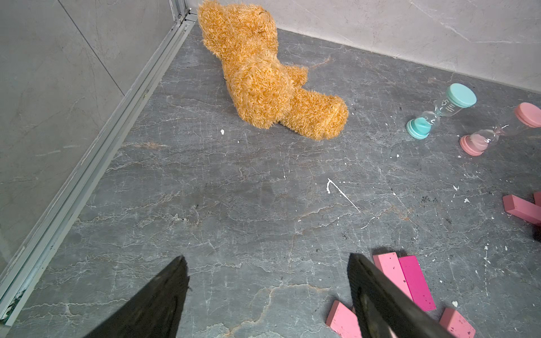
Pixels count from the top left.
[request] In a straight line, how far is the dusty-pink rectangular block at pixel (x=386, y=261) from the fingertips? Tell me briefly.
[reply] About 9.5in straight-line.
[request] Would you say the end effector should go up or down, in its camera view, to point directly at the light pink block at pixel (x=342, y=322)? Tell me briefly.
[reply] Down, in its own frame.
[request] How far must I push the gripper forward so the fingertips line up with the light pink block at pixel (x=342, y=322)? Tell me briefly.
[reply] Looks like 2.3in.
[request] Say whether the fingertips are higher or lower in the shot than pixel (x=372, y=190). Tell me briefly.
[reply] In the shot, the fingertips appear lower than pixel (x=372, y=190).
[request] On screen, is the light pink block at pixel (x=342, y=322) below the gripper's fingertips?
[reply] Yes.
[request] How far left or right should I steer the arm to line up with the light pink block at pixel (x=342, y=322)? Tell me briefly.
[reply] Something like 3.5in right.
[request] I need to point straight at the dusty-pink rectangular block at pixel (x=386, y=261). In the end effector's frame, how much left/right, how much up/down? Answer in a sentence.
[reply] Shift 6.3in right and 5.7in down.
